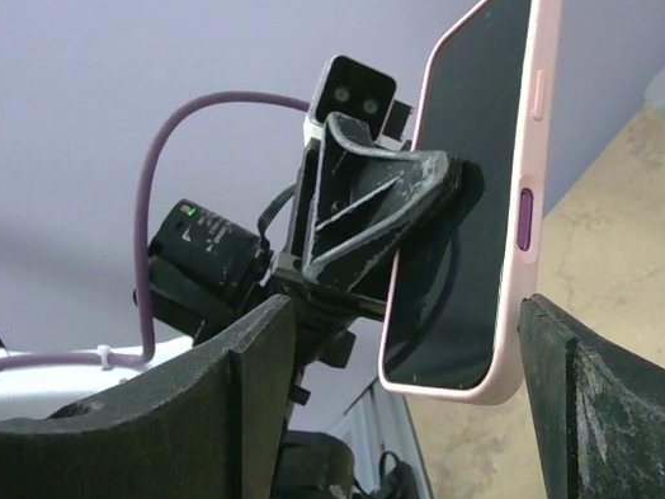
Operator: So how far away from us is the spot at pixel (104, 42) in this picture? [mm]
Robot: I'd say 616 mm.
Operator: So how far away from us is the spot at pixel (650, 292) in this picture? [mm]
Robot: I'd say 406 mm.
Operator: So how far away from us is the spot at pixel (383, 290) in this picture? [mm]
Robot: I'd say 236 mm.
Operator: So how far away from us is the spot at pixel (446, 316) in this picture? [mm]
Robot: I'd say 171 mm.
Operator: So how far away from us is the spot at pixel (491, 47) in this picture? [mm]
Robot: I'd say 188 mm.
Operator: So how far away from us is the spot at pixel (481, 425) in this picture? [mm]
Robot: I'd say 492 mm.
